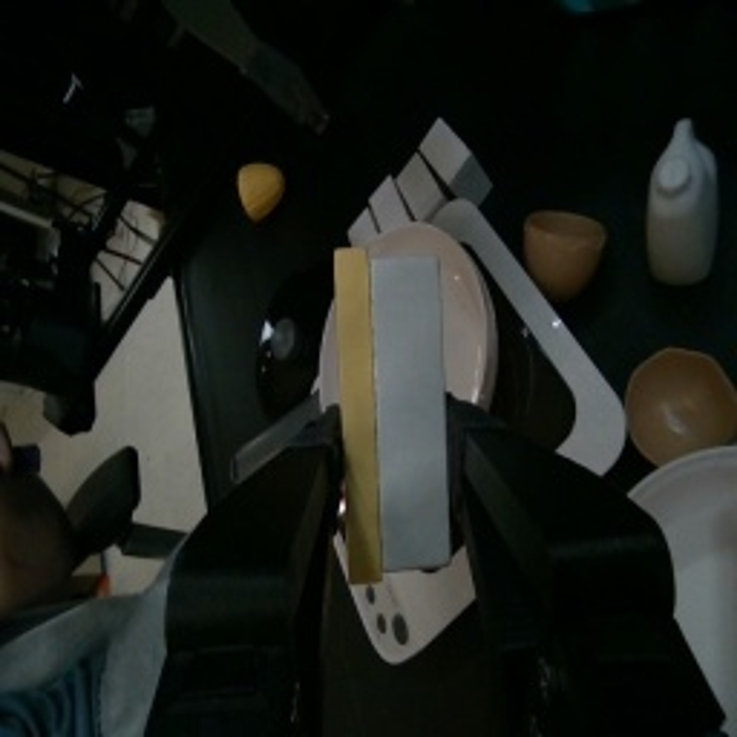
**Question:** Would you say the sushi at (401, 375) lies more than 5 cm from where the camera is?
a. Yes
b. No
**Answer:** a

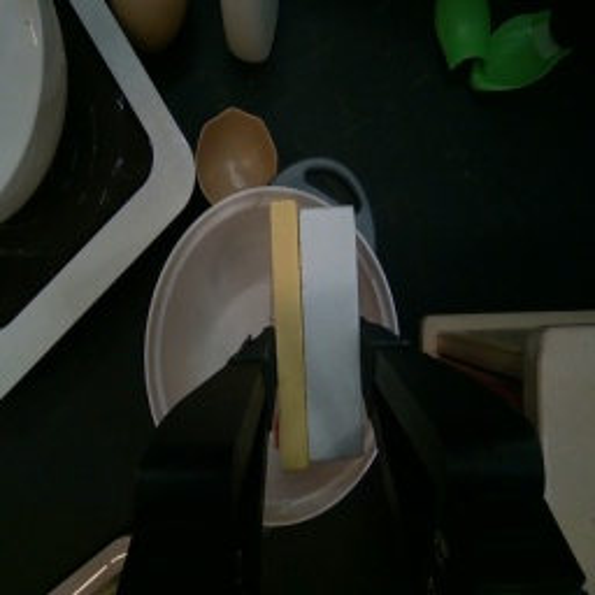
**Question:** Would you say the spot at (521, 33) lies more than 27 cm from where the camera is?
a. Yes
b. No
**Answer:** b

